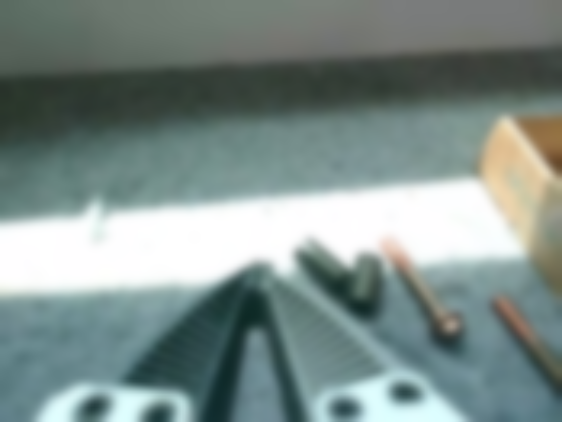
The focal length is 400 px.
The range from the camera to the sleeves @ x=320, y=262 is twenty-four centimetres.
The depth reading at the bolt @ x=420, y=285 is twenty-four centimetres.
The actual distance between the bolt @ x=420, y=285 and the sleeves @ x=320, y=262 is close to six centimetres.
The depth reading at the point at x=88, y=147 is thirty-three centimetres.
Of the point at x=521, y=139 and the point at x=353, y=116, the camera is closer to the point at x=521, y=139.
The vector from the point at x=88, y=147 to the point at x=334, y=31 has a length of twenty-seven centimetres.
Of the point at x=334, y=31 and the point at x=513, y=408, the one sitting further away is the point at x=334, y=31.
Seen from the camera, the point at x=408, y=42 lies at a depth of forty-four centimetres.
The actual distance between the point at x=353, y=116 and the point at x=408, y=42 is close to fourteen centimetres.
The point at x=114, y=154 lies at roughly thirty-three centimetres from the camera.
